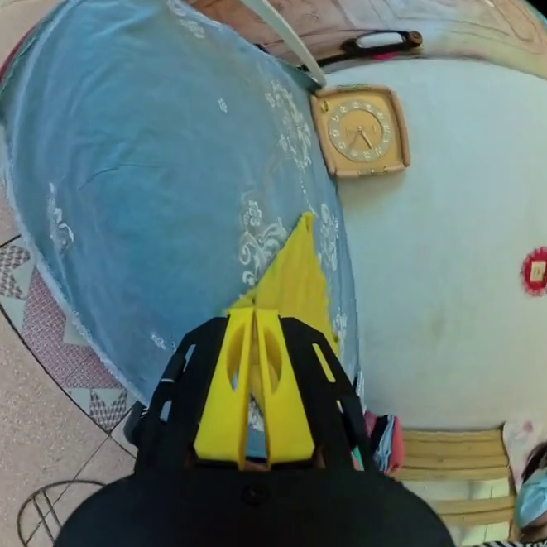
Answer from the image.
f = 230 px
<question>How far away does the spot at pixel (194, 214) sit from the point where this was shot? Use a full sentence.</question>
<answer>The spot at pixel (194, 214) is at a depth of 28.9 centimetres.</answer>
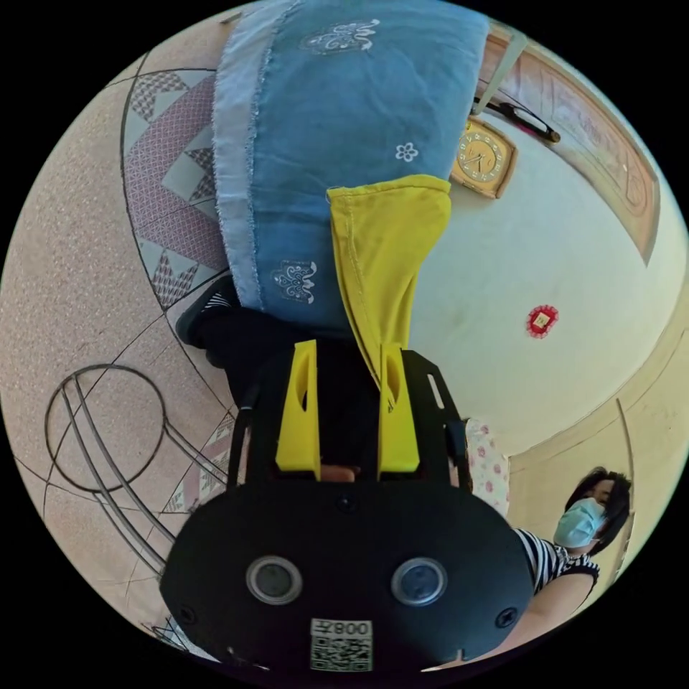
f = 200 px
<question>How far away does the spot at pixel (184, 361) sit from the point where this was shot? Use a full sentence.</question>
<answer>The spot at pixel (184, 361) is at a depth of 68.4 centimetres.</answer>
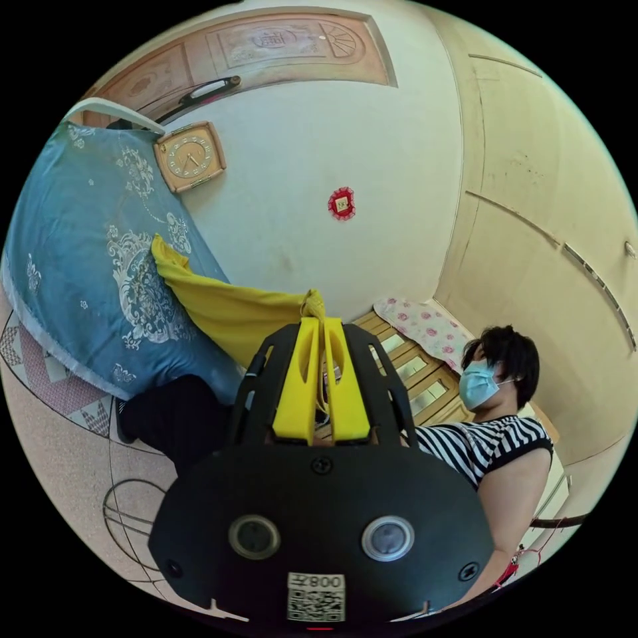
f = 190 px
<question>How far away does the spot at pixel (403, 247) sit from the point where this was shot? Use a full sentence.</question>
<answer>The spot at pixel (403, 247) is at a depth of 233.0 centimetres.</answer>
